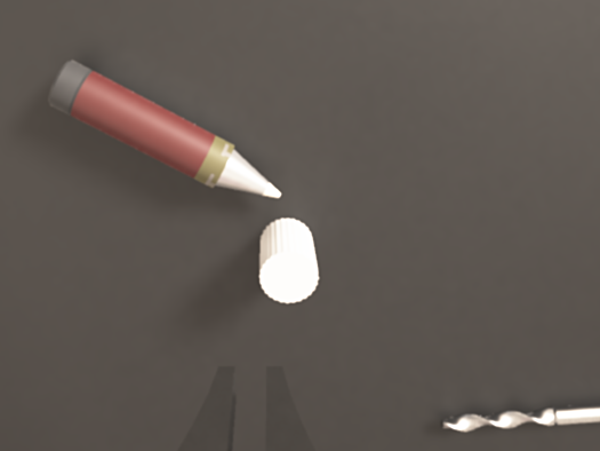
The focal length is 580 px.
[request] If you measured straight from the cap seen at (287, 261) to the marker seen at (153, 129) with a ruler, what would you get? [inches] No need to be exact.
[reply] 3 inches
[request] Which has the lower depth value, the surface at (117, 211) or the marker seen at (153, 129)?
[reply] the marker seen at (153, 129)
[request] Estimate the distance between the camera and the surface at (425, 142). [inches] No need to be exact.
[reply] 9 inches
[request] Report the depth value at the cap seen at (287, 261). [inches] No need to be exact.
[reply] 8 inches
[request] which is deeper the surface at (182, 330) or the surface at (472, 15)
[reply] the surface at (182, 330)
